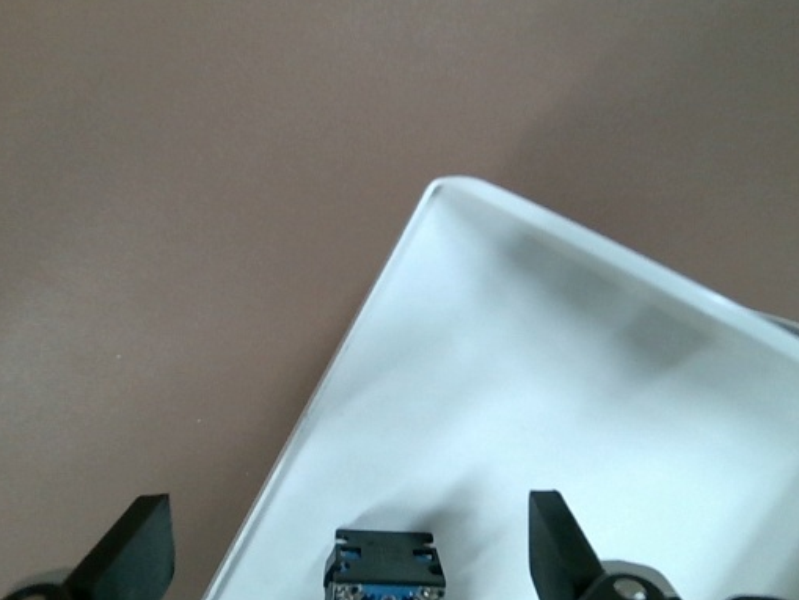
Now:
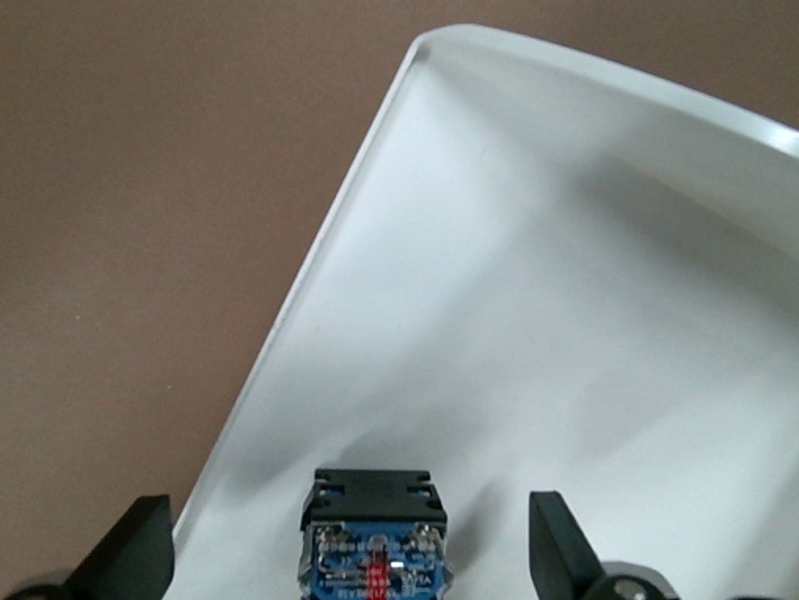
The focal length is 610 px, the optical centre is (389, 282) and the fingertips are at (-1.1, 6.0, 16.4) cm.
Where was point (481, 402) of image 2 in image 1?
[477, 475]
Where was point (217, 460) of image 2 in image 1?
[253, 520]
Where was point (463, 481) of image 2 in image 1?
[461, 542]
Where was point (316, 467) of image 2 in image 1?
[337, 527]
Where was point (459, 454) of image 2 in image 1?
[458, 519]
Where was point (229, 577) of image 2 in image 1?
out of view
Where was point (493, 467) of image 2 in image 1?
[488, 530]
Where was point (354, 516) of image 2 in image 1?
[368, 580]
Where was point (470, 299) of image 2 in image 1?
[471, 390]
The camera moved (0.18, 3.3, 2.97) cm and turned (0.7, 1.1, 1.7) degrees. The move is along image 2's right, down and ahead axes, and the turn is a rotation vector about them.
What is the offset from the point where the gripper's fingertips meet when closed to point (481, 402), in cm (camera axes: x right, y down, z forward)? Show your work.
Match in image 1: (477, 475)
Lens distortion: small
Corrected for the turn = (477, 475) rotated by (-0.7, -1.1, -1.7) degrees = (471, 480)
Parallax in y = 480 - 402 = 78 px
Pixels from centre = 480 - 282 = 198 px
Depth = (focal length * move down - pixels from centre * move ahead) / parallax = (610 * 3.3 - 198 * 2.97) / 78 = (2013 - 588.06) / 78 = 1424.94 / 78 = 18.3 cm
Right of the camera = (x - centre x) * depth / focal length = (481 - 389) * 18.3 / 610 = 2.8 cm
Down from the camera = (y - centre y) * depth / focal length = (402 - 282) * 18.3 / 610 = 3.6 cm
Offset = (right, down, depth) - fingertips = (2.8, 3.6, 18.3) - (-1.1, 6.0, 16.4) = (3.9, -2.4, 1.9) cm
Between the fingers? no
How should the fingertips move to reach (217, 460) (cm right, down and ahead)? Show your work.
Match in image 1: (253, 520)
Lens distortion: small
Corrected for the turn = (253, 520) rotated by (-0.7, -1.1, -1.7) degrees = (247, 534)
Parallax in y = 534 - 460 = 74 px
Pixels from centre = 534 - 282 = 252 px
Depth = (focal length * move down - pixels from centre * move ahead) / parallax = (610 * 3.3 - 252 * 2.97) / 74 = (2013 - 748.44) / 74 = 1264.56 / 74 = 17.1 cm
Right of the camera = (x - centre x) * depth / focal length = (217 - 389) * 17.1 / 610 = -4.8 cm
Down from the camera = (y - centre y) * depth / focal length = (460 - 282) * 17.1 / 610 = 5.0 cm
Offset = (right, down, depth) - fingertips = (-4.8, 5.0, 17.1) - (-1.1, 6.0, 16.4) = (-3.7, -1.0, 0.7) cm
Between the fingers? maybe
